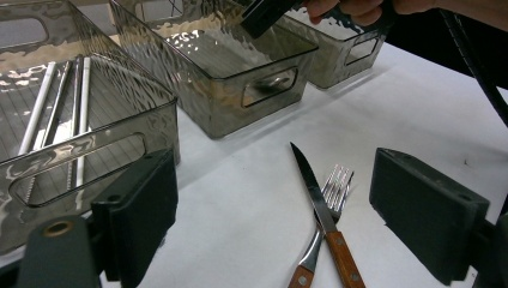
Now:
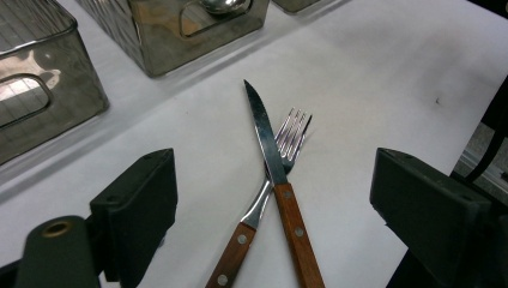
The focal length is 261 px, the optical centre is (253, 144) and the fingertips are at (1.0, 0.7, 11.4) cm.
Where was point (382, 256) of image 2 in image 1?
out of view
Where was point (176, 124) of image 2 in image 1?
[235, 177]
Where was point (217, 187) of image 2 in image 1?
[274, 233]
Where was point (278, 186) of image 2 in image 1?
[329, 234]
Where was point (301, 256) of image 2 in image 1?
out of view
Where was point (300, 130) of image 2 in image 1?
[343, 184]
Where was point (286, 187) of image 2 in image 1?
[337, 235]
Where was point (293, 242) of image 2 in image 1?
[350, 286]
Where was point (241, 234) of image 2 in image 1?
[301, 276]
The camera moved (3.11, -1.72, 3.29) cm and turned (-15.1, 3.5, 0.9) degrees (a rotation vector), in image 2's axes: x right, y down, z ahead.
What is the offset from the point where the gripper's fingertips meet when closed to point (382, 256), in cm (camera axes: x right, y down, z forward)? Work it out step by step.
Match in image 1: out of view, so can't triangulate
Depth: about 18.7 cm
Right of the camera = (x - centre x) * depth / focal length = (382 - 253) * 18.7 / 261 = 9.2 cm
Down from the camera = (y - centre y) * depth / focal length = (256 - 144) * 18.7 / 261 = 8.0 cm
From the fingertips = (right, down, depth) - fingertips = (9.2, 8.0, 18.7) - (1.0, 0.7, 11.4) = (8.2, 7.3, 7.3) cm
Between the fingers? no
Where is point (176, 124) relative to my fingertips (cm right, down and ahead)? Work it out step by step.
Match in image 1: (235, 177)
Lens distortion: small
Corrected for the turn = (235, 177) rotated by (15.1, -3.5, -0.9) degrees = (219, 108)
Disparity in x = 219 - 176 = 43 px
Pixels from centre = 219 - 253 = -34 px
Depth = (focal length * move right - pixels from centre * move ahead) / disparity = (261 * 3.11 - (-34) * 3.29) / 43 = (811.71 - (-111.86)) / 43 = 923.57 / 43 = 21.5 cm
Right of the camera = (x - centre x) * depth / focal length = (176 - 253) * 21.5 / 261 = -6.3 cm
Down from the camera = (y - centre y) * depth / focal length = (124 - 144) * 21.5 / 261 = -1.6 cm
From the fingertips = (right, down, depth) - fingertips = (-6.3, -1.6, 21.5) - (1.0, 0.7, 11.4) = (-7.3, -2.3, 10.1) cm
Between the fingers? no
